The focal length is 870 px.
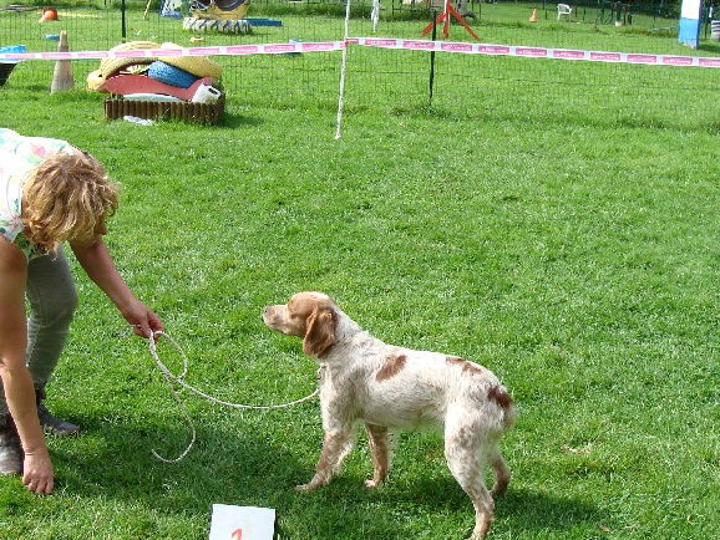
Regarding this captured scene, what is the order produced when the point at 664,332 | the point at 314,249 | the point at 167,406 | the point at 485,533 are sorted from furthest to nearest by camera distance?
the point at 314,249 → the point at 664,332 → the point at 167,406 → the point at 485,533

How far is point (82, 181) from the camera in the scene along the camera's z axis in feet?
10.1

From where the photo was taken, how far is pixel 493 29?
2947cm

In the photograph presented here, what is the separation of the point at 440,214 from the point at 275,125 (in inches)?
147

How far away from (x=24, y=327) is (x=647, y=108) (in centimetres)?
1130

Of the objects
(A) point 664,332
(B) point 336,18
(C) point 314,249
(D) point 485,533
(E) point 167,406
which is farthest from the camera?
(B) point 336,18

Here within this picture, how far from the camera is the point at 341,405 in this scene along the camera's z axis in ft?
12.2

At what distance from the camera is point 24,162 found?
3262mm

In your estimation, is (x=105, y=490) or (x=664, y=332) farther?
(x=664, y=332)

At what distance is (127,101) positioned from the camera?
10166 mm

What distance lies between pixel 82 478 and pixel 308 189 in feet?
14.8

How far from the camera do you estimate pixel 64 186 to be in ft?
9.97

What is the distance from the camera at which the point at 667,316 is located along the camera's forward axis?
18.9ft

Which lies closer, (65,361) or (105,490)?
(105,490)

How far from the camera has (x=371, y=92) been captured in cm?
1299

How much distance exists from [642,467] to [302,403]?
1.72 metres

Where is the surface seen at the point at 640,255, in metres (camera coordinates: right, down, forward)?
(2.19, -0.11, 6.78)

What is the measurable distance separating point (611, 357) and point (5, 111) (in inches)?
326

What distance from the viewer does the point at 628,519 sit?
3.66 m

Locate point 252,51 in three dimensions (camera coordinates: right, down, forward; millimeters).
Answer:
(-1340, -2717, 10851)

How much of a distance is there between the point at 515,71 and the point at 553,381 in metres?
12.3

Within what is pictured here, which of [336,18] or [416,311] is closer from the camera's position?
[416,311]

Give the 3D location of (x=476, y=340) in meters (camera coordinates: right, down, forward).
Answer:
(0.70, 0.43, 5.25)
